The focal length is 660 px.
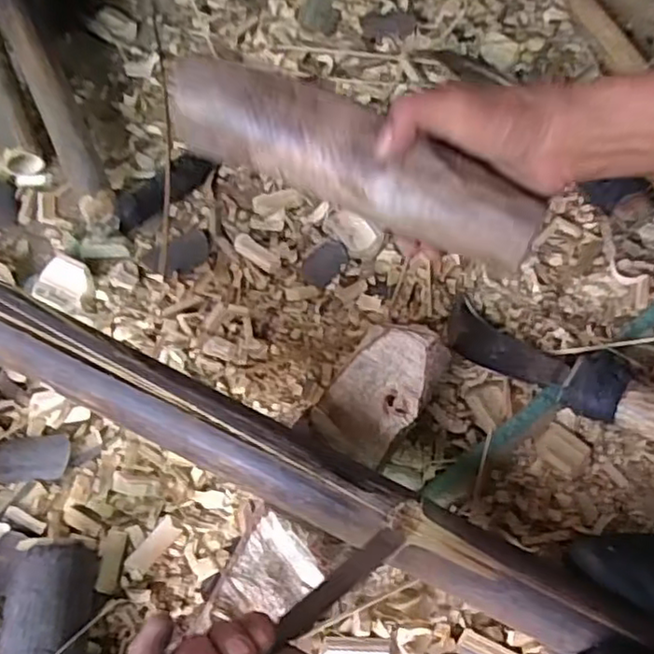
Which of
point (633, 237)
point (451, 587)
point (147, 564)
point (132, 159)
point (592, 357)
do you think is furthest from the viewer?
point (132, 159)

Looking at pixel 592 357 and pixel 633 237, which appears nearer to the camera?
pixel 592 357

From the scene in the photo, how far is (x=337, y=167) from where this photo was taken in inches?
17.81

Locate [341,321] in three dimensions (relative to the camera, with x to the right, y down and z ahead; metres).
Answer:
(0.015, 0.001, 0.615)

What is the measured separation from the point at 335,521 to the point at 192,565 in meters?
0.144

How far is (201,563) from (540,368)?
1.084 feet

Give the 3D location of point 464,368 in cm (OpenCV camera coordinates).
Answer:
(12.3, 4.2, 58.4)

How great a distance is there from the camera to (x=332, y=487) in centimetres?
43.2

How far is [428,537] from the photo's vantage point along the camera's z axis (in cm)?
42.5

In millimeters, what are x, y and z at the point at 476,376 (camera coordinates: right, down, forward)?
(133, 48, 579)

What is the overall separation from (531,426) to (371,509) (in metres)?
0.191

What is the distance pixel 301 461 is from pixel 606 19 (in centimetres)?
61.8

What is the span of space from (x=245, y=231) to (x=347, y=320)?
0.137 metres

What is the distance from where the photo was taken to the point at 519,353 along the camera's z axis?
57.7 centimetres

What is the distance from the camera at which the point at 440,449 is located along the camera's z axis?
546mm

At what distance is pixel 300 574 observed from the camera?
1.493 ft

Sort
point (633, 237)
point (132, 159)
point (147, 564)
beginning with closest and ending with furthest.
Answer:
1. point (147, 564)
2. point (633, 237)
3. point (132, 159)

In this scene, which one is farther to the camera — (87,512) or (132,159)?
(132,159)

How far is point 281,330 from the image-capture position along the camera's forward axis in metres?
0.617

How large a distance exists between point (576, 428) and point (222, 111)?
368 millimetres

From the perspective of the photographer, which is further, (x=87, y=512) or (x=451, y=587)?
(x=87, y=512)

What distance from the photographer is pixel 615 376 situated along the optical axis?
53.2 cm

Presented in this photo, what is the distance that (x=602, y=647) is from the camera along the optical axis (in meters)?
0.397
